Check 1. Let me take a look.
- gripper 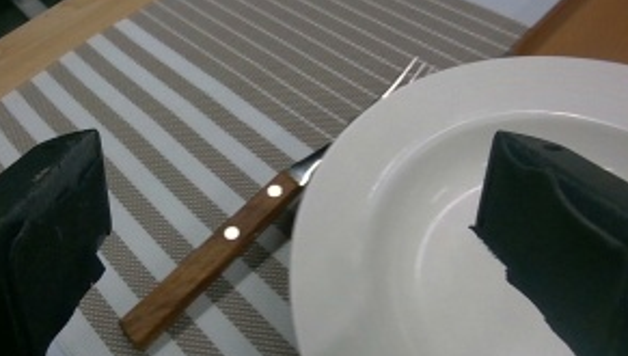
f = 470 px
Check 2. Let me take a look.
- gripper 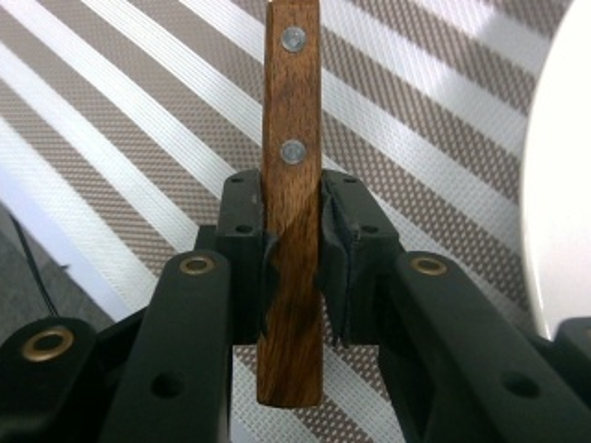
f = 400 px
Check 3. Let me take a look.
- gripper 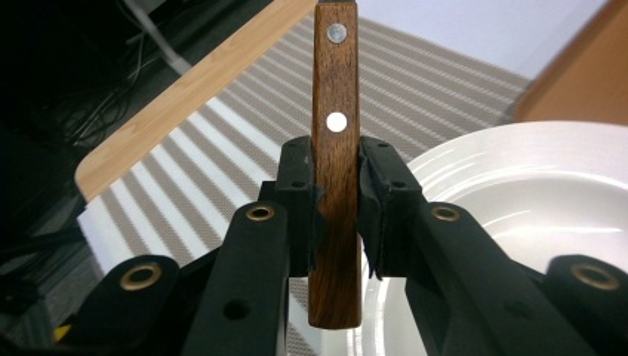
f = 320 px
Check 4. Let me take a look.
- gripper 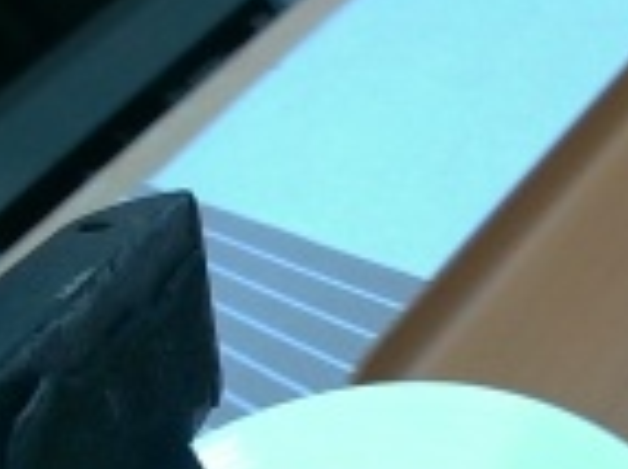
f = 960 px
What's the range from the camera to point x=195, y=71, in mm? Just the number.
1916
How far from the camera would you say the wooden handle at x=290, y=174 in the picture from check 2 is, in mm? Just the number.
100
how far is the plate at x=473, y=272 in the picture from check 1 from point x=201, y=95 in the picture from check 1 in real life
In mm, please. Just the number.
175
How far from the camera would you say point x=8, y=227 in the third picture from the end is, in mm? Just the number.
1011
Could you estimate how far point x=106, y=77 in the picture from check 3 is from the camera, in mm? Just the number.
1438
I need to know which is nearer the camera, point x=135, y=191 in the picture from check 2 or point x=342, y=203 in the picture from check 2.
point x=342, y=203 in the picture from check 2
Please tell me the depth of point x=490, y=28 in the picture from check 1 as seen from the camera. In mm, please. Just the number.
294
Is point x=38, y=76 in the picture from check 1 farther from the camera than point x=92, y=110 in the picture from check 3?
No.
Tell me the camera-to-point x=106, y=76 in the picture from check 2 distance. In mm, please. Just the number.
149
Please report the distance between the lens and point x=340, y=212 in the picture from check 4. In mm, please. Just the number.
361
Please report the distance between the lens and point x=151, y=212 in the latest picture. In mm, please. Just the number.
99
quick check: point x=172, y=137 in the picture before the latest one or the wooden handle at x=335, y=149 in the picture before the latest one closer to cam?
wooden handle at x=335, y=149 in the picture before the latest one
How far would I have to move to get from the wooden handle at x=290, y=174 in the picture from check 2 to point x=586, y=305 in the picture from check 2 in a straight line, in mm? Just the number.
69
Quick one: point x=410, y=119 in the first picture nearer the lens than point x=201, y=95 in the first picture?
Yes.
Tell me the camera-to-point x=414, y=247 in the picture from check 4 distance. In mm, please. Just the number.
320
